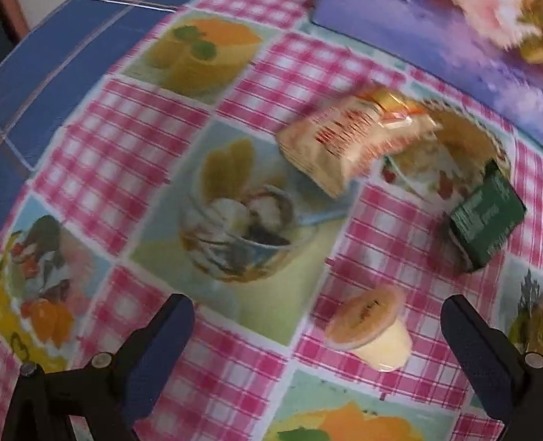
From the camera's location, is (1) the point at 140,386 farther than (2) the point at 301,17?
No

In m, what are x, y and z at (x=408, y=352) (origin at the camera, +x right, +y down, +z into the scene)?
(0.072, 0.073, 0.139)

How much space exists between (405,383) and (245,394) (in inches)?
3.78

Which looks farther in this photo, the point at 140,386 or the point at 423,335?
the point at 423,335

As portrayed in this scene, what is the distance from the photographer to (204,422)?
145mm

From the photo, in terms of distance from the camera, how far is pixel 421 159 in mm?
199

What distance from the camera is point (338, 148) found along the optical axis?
16.1 cm

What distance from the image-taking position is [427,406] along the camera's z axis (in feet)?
0.47

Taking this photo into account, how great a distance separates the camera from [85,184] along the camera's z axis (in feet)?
0.64

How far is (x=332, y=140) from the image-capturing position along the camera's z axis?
16.4cm

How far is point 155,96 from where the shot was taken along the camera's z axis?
0.22 m

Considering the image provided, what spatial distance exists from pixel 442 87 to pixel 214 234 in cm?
23.9

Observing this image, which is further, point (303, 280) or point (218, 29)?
point (218, 29)

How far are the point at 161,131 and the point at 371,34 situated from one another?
209mm

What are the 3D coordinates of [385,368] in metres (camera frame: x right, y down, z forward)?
(0.059, 0.082, 0.140)

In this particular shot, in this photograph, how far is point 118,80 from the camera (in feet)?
0.76

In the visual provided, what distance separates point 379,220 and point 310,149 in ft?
0.21

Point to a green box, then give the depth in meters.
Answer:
(487, 214), 0.157 meters

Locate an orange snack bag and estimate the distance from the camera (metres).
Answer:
[356,141], 0.161 metres

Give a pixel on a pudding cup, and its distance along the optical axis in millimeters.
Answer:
[371,328], 127 millimeters
